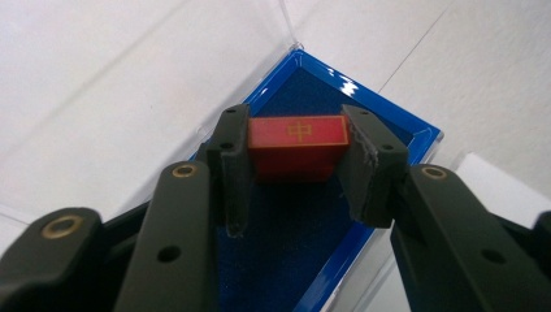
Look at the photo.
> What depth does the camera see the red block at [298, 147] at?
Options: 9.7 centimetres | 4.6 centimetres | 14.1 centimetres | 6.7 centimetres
9.7 centimetres
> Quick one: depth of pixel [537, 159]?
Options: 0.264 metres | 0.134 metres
0.134 metres
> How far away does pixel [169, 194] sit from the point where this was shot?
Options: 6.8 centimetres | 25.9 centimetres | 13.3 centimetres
6.8 centimetres
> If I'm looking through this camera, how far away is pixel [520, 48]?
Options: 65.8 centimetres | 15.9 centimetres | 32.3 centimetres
15.9 centimetres
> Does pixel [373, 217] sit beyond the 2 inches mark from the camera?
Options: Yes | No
Yes
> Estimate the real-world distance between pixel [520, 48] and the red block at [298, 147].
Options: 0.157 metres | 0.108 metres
0.157 metres
